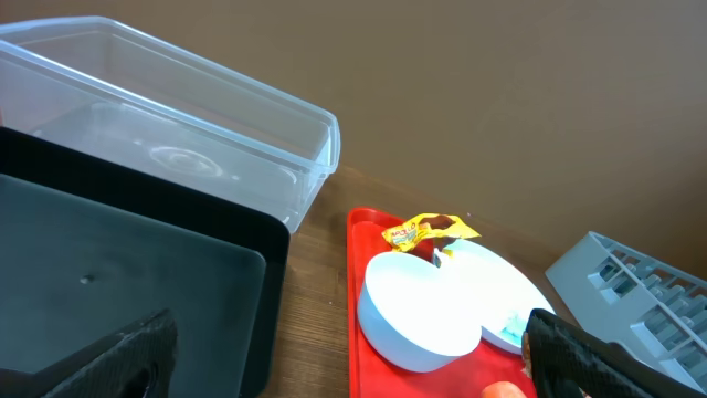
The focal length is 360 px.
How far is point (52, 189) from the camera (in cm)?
30.3
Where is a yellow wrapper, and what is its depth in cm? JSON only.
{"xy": [428, 226], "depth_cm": 43.6}
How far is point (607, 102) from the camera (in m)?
0.595
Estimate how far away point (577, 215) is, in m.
0.708
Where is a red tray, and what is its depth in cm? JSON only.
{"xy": [489, 365], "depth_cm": 36.1}
